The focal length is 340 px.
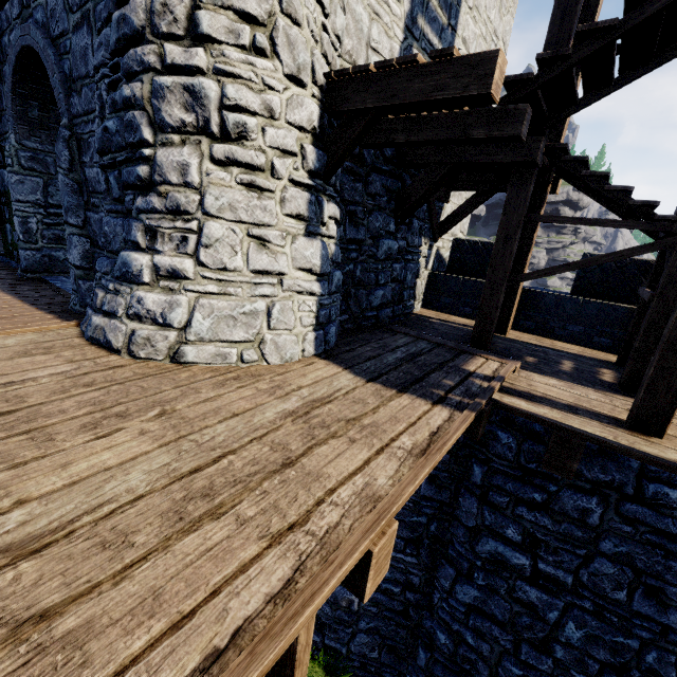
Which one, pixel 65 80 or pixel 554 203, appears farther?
pixel 554 203

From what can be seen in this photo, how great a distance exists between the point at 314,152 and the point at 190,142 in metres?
1.38

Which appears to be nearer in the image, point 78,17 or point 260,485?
point 260,485

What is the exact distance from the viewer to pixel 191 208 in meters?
3.69

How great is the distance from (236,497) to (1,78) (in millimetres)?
10137

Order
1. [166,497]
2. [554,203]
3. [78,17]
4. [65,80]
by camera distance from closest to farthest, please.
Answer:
[166,497], [78,17], [65,80], [554,203]

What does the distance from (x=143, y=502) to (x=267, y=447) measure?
91cm

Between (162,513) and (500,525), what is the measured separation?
170 inches

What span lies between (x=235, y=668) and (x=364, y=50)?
6.93 meters

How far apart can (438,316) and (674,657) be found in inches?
259

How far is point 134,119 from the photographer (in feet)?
11.9

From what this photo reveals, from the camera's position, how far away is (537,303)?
802 cm

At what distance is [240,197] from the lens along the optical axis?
3.77 m

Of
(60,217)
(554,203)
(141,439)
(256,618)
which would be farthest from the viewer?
(554,203)

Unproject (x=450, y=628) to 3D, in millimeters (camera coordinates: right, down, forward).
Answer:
(1605, 4175, 4867)

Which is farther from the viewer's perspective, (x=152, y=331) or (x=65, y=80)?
(x=65, y=80)

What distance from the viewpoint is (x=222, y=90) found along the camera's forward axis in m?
3.40

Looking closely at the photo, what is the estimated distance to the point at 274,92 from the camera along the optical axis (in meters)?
3.60

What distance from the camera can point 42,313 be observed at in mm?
5609

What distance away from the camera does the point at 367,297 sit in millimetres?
6488

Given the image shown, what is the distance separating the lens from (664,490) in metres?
3.75

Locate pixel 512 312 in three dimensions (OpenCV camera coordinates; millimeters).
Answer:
(3837, -572, 7465)

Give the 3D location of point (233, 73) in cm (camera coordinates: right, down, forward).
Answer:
(-105, -265, 338)
